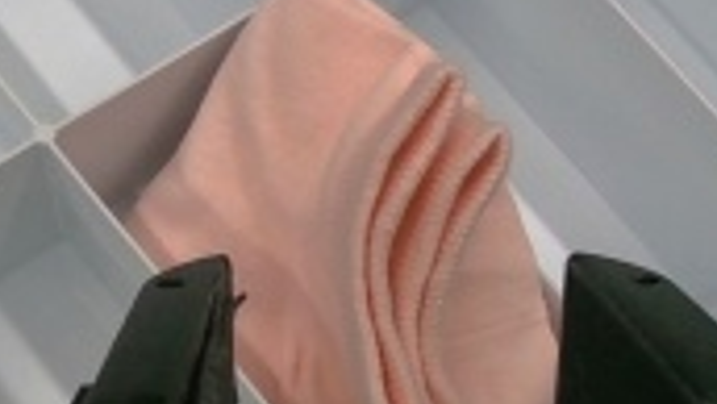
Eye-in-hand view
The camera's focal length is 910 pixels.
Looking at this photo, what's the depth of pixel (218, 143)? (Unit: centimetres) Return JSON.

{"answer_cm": 18.4}

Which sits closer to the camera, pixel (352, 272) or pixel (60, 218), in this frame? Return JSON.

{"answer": "pixel (352, 272)"}

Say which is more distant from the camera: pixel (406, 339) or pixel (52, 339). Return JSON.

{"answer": "pixel (52, 339)"}

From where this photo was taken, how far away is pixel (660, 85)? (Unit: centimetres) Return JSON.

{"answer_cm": 21.0}

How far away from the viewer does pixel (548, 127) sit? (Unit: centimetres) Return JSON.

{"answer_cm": 24.6}

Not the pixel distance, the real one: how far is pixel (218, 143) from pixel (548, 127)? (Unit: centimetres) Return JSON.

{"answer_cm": 10.0}

